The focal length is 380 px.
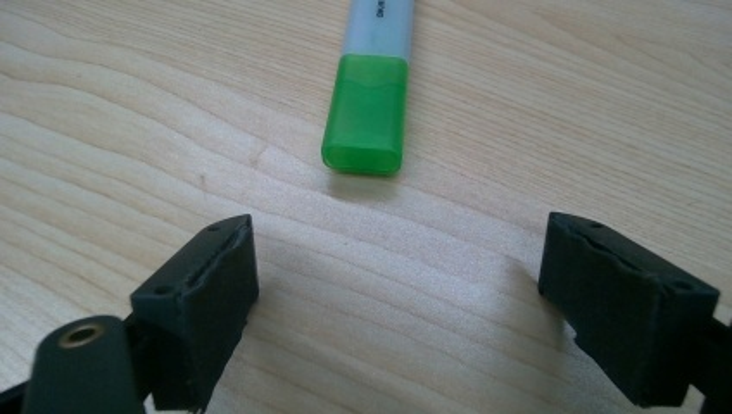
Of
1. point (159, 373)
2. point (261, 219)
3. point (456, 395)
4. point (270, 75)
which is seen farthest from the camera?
point (270, 75)

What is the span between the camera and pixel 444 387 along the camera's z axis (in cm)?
9.3

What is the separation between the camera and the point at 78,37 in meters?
0.156

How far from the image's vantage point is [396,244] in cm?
11.1

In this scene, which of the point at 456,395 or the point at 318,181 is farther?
the point at 318,181

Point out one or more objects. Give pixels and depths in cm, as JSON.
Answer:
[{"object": "highlighter", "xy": [368, 95], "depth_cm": 11.8}]

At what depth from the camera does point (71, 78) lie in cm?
14.4

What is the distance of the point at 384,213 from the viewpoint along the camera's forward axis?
0.380 ft

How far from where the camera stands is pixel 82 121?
134 mm

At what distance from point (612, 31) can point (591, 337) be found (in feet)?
0.469

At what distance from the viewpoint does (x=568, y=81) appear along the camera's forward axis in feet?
0.468

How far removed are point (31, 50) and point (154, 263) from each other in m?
0.117

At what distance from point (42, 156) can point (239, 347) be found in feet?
0.322

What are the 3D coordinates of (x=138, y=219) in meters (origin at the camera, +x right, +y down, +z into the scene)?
(-0.070, 0.004, 0.115)

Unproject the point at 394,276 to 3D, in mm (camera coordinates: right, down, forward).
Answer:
(8, 20, 106)

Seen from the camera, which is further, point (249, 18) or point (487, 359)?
point (249, 18)

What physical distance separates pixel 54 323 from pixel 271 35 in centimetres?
12.6

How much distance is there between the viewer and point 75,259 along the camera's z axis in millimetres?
109
